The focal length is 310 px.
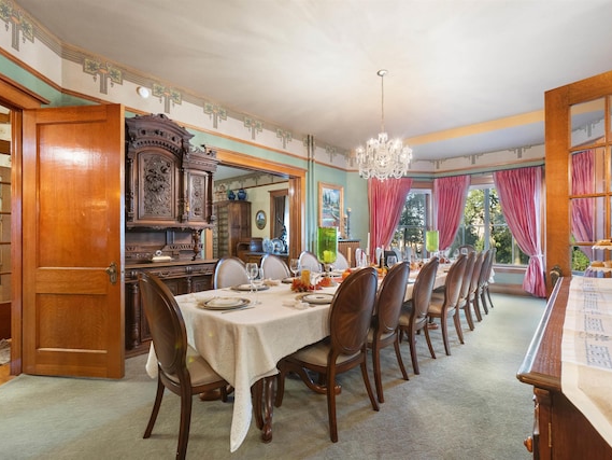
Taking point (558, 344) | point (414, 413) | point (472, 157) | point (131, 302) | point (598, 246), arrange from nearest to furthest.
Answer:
point (558, 344) < point (598, 246) < point (414, 413) < point (131, 302) < point (472, 157)

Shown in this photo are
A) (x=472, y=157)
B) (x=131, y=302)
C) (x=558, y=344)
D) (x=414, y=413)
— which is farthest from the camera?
(x=472, y=157)

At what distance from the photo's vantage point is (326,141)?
5584mm

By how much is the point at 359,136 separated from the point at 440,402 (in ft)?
13.9

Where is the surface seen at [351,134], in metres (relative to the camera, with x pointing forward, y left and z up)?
(5.11, -0.77, 1.61)

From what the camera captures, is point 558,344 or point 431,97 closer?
point 558,344

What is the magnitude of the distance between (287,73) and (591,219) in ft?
13.7

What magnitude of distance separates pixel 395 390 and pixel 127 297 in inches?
96.6

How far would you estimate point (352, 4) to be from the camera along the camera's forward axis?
85.9 inches

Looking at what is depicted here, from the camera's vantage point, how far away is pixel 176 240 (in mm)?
3650

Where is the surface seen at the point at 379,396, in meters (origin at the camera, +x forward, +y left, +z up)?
(2.00, -0.48, -1.10)

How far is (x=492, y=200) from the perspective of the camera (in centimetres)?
583

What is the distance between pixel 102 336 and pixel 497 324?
4172 mm

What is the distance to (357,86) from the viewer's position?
11.2 ft

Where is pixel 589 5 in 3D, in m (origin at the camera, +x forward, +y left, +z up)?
(2.13, -2.04, 1.61)

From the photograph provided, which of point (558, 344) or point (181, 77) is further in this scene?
point (181, 77)

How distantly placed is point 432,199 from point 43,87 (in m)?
6.11

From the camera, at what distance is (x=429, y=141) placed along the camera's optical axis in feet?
16.6

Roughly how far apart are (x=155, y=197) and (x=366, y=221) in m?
4.13

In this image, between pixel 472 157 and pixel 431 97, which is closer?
pixel 431 97

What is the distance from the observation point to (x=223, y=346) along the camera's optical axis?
1.52 metres

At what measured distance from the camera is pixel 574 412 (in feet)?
1.82

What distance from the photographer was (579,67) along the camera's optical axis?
2.94 meters
